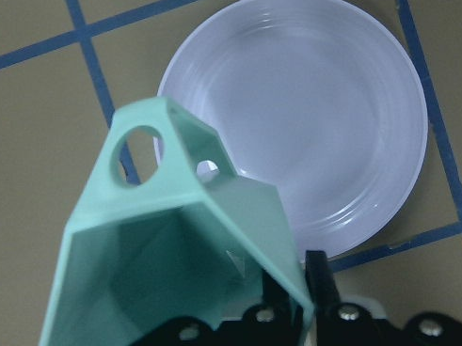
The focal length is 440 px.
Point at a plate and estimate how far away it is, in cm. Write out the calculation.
Pixel: (309, 91)
Edge pixels: (225, 7), (400, 207)
Apparent size = √((400 − 225)² + (207 − 7)²) = 266 px
True size ≈ 19.3 cm
Depth = focal length × true size ÷ apparent size = 440 × 19.3 ÷ 266 = 31.9 cm
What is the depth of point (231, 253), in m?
0.23
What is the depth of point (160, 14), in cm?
33.8
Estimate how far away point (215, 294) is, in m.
0.22
